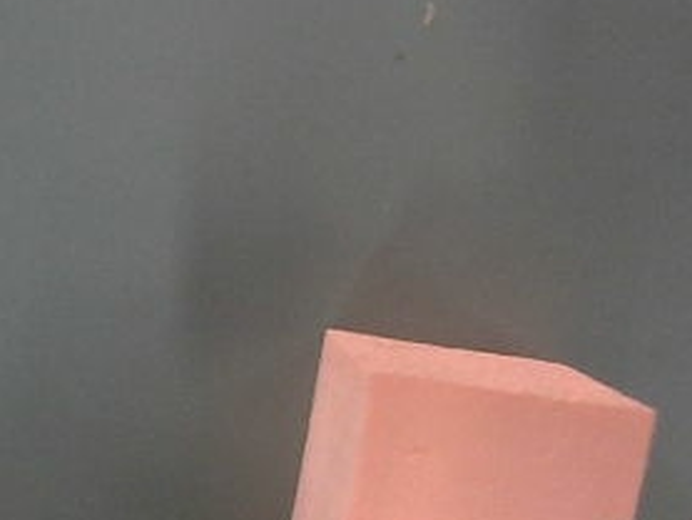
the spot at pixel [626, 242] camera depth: 289 mm
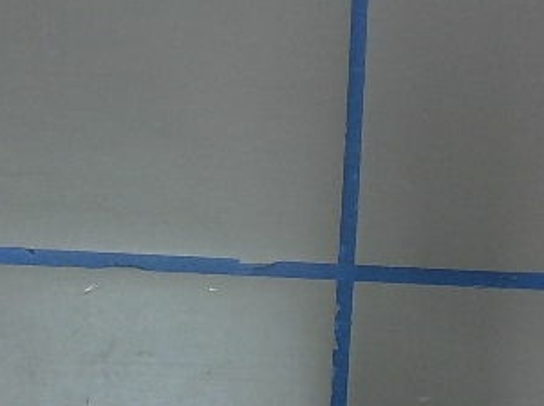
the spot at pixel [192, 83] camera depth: 511 mm
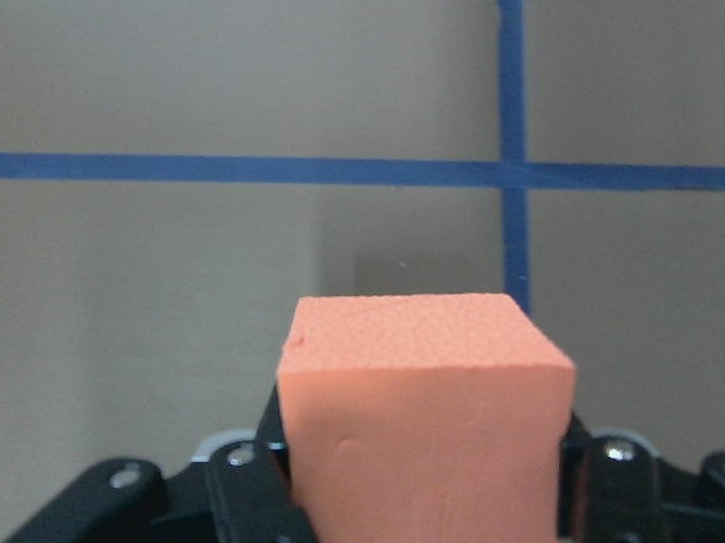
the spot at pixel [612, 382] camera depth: 230 mm
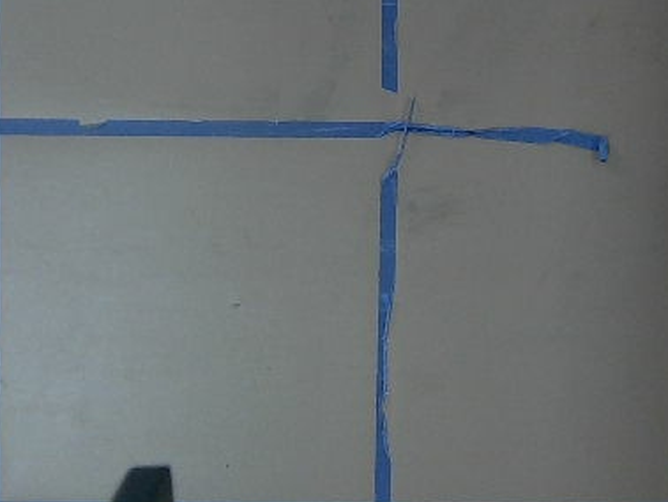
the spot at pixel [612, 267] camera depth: 510 mm
